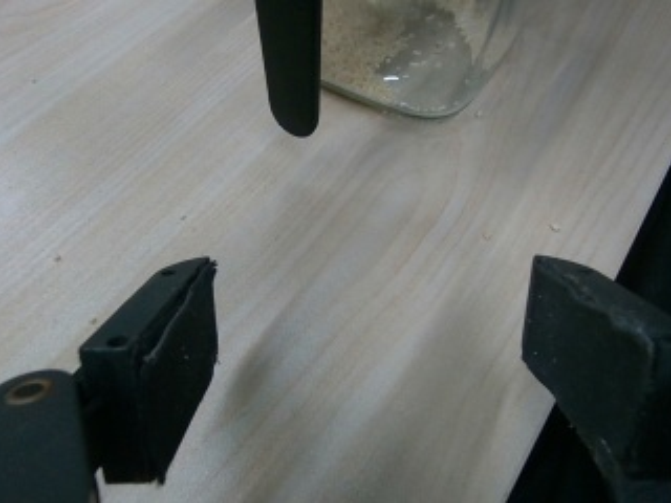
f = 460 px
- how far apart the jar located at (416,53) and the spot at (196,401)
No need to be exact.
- 6 inches
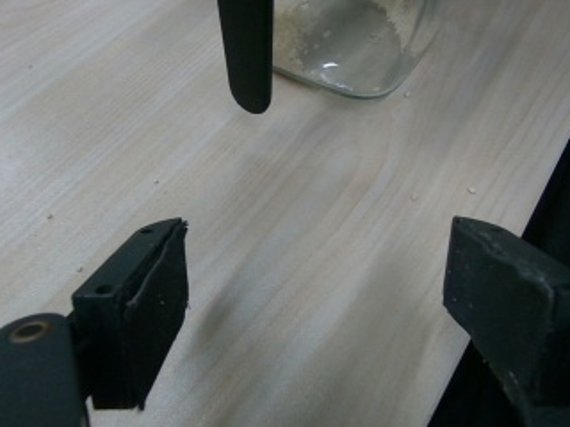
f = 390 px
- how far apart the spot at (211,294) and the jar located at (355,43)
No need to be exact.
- 5 inches
